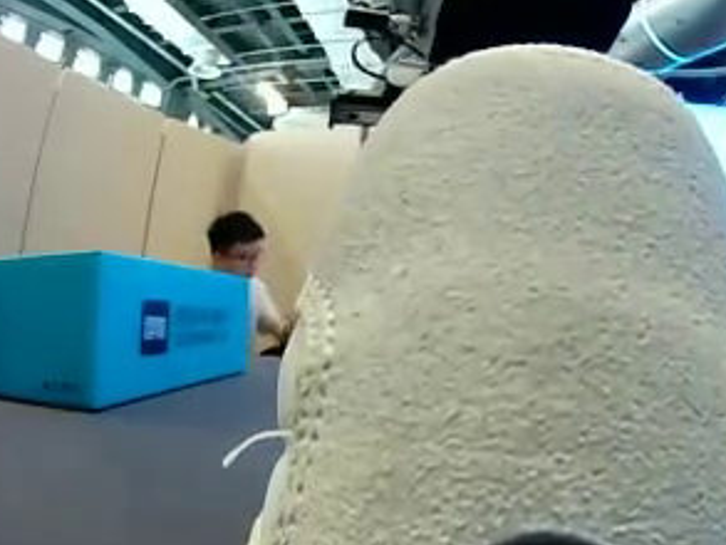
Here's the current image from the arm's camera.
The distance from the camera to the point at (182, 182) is 269.4cm.
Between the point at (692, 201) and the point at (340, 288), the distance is 4.6cm.
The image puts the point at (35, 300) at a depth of 44.0cm.
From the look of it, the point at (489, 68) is 6.7cm from the camera.
